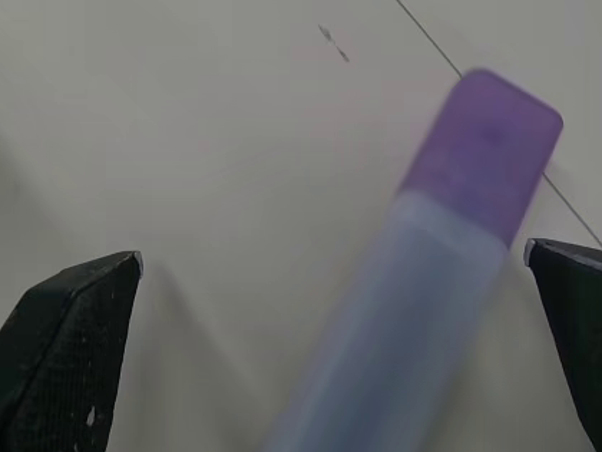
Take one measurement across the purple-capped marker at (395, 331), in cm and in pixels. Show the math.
Real size ≈ 2.4 cm
Edges: (341, 303), (459, 364)
Size in the image = √((459 − 341)² + (364 − 303)²) = 133 px
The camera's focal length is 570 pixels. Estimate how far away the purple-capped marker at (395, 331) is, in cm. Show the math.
Distance = focal length × real size / size in the image = 570 × 2.4 / 133 = 10.3 cm
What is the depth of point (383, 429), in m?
0.094
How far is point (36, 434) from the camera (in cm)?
6.2
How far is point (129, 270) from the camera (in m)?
0.096
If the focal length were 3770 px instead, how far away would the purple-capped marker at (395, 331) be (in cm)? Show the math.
Distance = focal length × real size / size in the image = 3770 × 2.4 / 133 = 68.0 cm
